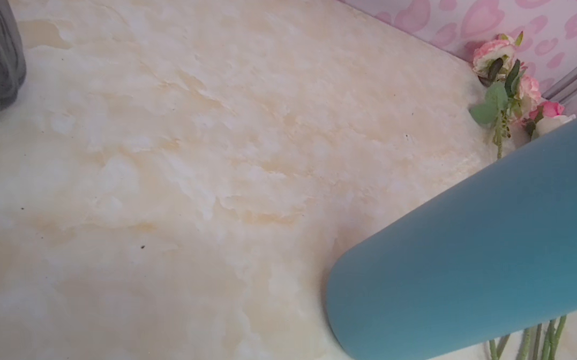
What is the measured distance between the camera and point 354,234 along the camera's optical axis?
338 millimetres

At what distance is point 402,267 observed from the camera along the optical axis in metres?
0.21

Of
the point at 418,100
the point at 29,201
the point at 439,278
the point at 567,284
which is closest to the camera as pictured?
the point at 567,284

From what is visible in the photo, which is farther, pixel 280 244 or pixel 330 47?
pixel 330 47

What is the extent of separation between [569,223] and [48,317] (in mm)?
272

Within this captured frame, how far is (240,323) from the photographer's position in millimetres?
253

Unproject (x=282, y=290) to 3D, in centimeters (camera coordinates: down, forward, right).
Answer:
(8.3, 27.9, -0.5)

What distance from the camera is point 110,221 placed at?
0.835 feet

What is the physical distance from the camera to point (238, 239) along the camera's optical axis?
28.7 cm

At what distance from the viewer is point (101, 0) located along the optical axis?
1.162ft

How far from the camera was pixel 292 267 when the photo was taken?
0.29 m

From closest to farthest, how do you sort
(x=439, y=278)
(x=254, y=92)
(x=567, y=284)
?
(x=567, y=284)
(x=439, y=278)
(x=254, y=92)

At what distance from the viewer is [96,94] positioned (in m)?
0.30

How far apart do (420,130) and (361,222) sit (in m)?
0.19

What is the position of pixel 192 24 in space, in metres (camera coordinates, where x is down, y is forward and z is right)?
(-0.143, 0.389, -0.094)

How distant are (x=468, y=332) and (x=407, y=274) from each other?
47 millimetres

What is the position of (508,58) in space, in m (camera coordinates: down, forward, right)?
(-0.195, 0.622, 0.382)

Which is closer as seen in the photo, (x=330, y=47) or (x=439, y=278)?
(x=439, y=278)

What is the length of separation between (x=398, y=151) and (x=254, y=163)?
0.19 metres

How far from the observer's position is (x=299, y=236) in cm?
31.2

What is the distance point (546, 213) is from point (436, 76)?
468mm

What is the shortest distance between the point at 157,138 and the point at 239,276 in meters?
0.12

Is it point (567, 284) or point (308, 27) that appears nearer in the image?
point (567, 284)
